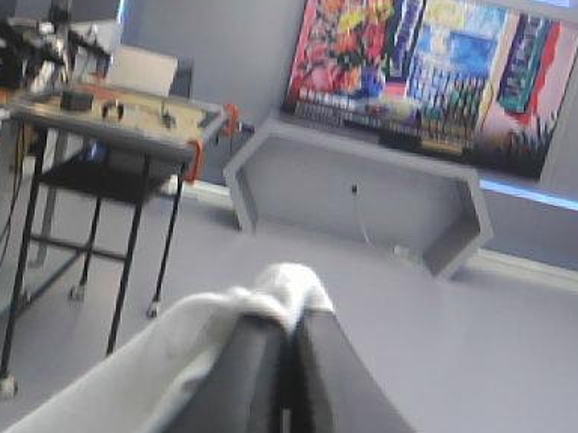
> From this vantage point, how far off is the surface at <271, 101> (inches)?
~170.3 inches.
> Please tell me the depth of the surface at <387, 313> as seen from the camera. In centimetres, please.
~360.1 centimetres.
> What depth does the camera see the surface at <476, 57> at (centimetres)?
~412.5 centimetres.
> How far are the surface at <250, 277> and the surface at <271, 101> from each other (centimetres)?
~118.3 centimetres.
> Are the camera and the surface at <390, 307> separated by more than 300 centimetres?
Yes.
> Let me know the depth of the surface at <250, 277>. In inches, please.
~144.1 inches.
